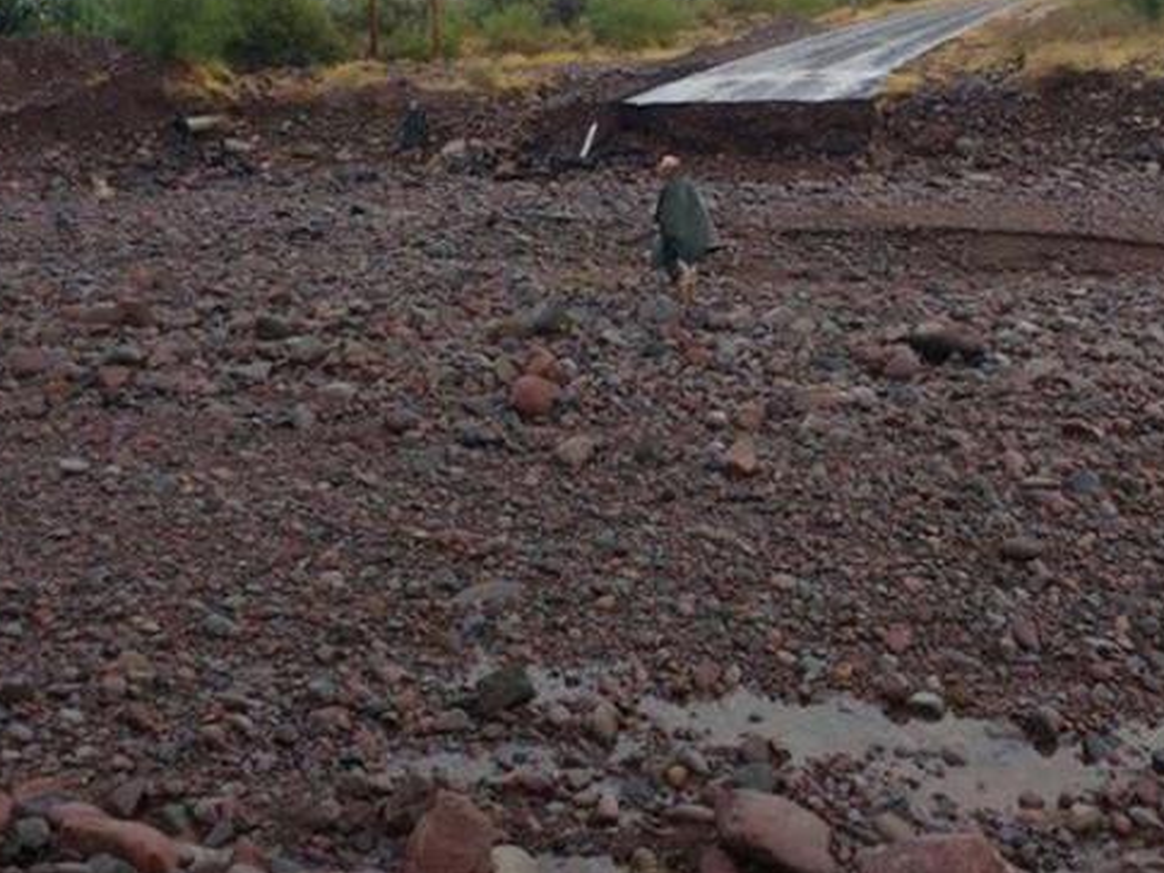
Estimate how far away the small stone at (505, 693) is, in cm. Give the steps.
Edges: (466, 708), (533, 677)
Actual size ~ 21.6 cm
Apparent size = sqrt((533 - 466)**2 + (708 - 677)**2) = 74 px
Focal length ~ 1750 px
Distance from the camera = focal length * actual size / apparent size = 1750 * 21.6 / 74 = 510.8 cm
